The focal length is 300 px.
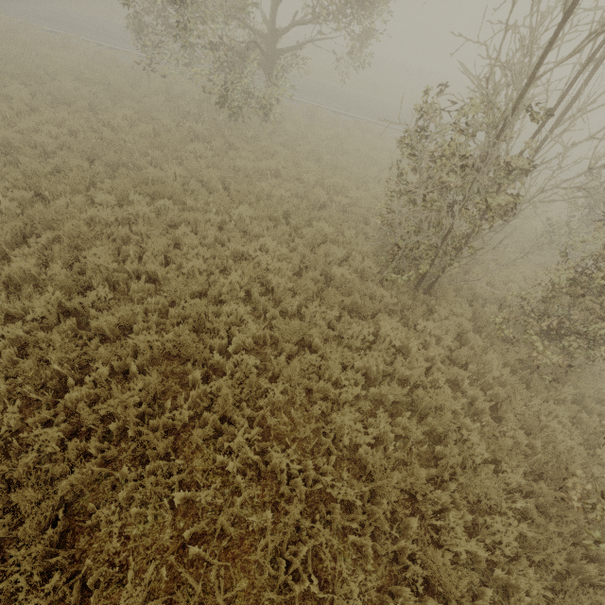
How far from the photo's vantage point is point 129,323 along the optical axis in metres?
5.67

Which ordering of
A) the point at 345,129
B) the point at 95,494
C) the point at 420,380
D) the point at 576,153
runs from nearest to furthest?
the point at 95,494 → the point at 420,380 → the point at 345,129 → the point at 576,153

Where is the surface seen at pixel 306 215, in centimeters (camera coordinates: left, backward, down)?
(-13, -905, -262)

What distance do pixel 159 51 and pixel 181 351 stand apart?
1211 cm

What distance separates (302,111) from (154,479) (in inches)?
743

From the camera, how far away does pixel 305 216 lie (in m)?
8.95

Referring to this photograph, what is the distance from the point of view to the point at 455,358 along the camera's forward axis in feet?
22.3

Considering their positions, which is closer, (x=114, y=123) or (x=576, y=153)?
(x=114, y=123)

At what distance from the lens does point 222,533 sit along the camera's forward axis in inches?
153

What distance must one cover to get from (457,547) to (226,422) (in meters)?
3.56

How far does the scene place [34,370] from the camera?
435 centimetres

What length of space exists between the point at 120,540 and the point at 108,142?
1093cm

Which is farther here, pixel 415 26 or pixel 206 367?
pixel 415 26

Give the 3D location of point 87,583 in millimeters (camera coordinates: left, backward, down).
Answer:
(2272, -3195, 2971)

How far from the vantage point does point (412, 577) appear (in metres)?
3.87

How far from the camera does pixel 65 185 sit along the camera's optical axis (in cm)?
761

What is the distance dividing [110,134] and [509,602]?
1429 centimetres

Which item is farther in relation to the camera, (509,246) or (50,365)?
(509,246)

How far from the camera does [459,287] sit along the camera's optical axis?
8656 mm

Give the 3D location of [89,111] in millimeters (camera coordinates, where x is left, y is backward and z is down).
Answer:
(8192, -11625, -7356)

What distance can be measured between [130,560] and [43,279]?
522 centimetres

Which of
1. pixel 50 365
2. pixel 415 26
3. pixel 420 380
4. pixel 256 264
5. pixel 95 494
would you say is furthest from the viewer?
pixel 415 26

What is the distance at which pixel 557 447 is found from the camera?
5031mm
